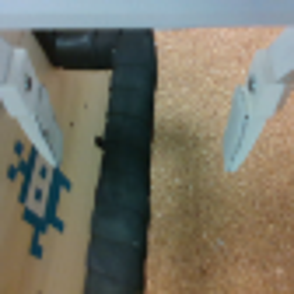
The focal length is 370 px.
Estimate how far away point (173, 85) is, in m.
0.388
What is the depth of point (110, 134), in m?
0.205
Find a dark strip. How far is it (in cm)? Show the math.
Location: (124, 166)
Edges: (104, 159), (150, 164)
Apparent span = sqrt((150 - 104)^2 + (164 - 159)^2) = 46 px
Actual span: about 2.4 cm
Distance = focal length * actual span / apparent span = 370 * 2.4 / 46 = 19.3 cm
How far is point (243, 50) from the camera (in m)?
0.392
